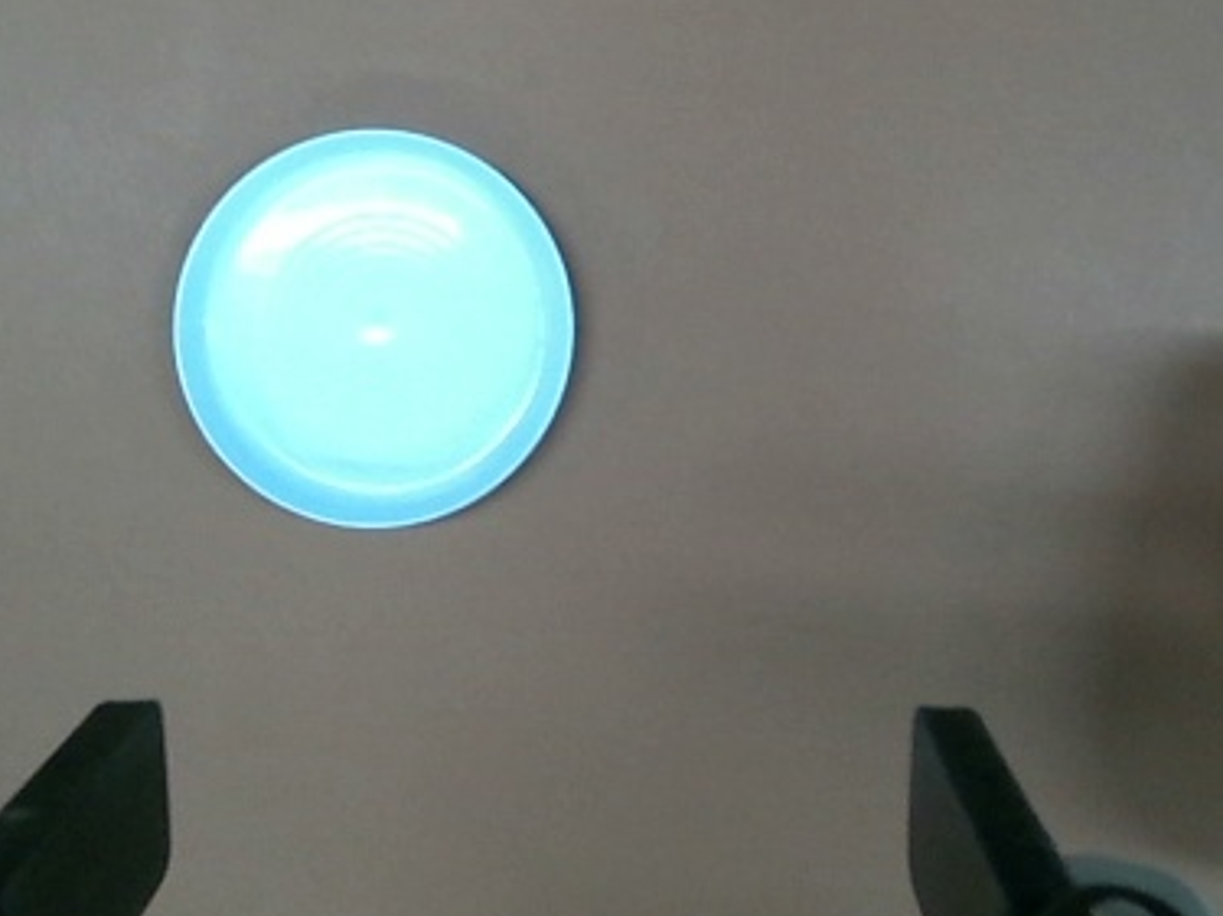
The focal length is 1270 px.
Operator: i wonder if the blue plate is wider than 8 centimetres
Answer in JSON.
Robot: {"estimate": true}
